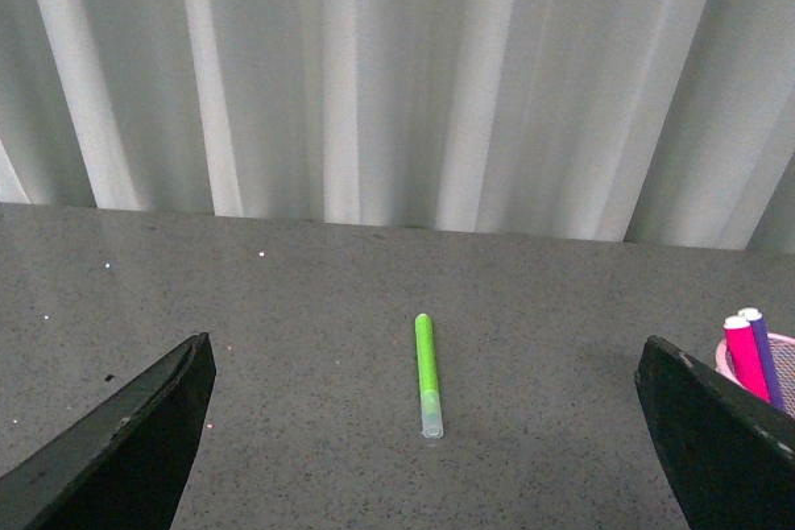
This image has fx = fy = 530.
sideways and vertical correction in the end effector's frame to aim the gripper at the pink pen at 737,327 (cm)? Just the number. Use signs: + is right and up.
(22.0, -13.9)
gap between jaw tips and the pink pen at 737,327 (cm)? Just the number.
31.7
